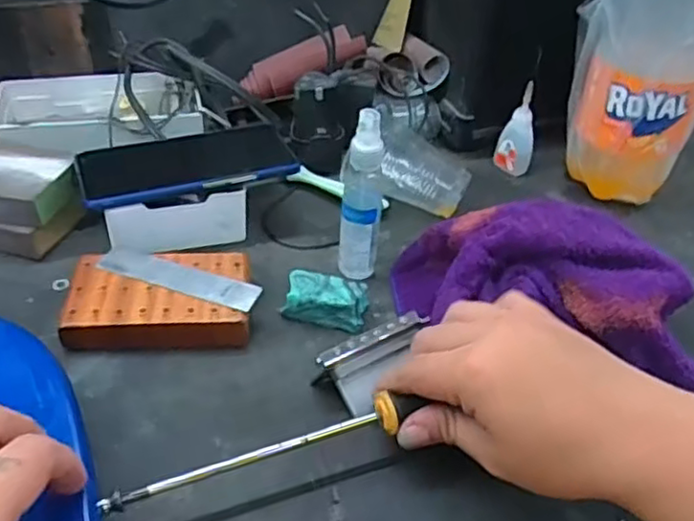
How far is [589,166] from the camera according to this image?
24.02 inches

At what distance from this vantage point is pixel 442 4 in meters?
0.631

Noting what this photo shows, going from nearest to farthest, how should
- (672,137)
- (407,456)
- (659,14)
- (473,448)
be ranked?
(473,448), (407,456), (659,14), (672,137)

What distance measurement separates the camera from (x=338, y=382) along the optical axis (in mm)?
422

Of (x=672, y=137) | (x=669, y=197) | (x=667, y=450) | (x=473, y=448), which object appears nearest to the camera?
(x=667, y=450)

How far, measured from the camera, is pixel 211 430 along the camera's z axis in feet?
1.345

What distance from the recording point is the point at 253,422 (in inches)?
16.40

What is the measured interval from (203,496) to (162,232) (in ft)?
0.732

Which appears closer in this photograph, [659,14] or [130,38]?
[659,14]

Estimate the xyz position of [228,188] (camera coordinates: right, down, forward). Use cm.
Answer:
(-9.2, -5.6, 51.7)

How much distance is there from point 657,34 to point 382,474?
39.4 centimetres

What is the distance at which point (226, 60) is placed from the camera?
673 mm

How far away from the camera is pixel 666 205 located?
626mm

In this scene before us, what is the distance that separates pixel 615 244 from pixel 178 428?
31.0cm

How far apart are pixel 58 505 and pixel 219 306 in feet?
0.553

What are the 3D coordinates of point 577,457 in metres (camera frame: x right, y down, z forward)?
(0.110, 0.094, 0.319)

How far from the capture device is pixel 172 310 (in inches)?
17.71

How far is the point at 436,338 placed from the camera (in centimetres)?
37.7

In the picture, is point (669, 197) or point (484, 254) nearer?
point (484, 254)

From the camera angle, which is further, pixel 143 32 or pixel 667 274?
pixel 143 32

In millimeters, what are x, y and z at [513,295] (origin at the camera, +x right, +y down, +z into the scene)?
(104, 22, 417)

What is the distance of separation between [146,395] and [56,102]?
350mm

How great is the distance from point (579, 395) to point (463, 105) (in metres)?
0.381
